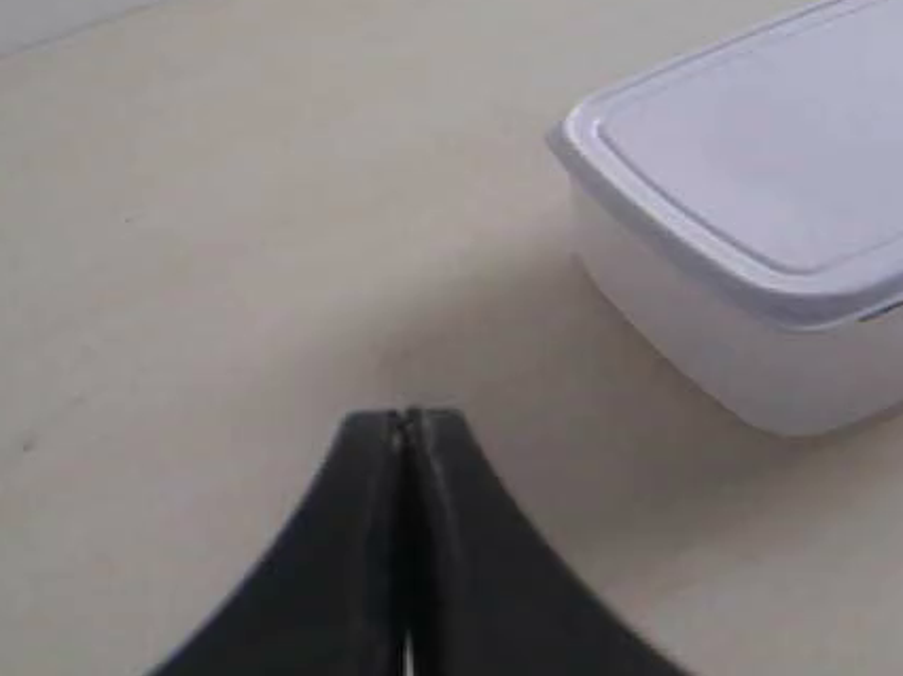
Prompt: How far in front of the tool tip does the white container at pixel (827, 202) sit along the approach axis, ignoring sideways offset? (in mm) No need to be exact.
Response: 184

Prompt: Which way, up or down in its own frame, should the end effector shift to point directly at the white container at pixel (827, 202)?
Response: down

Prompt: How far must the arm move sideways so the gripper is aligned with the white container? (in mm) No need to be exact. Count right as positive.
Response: 124

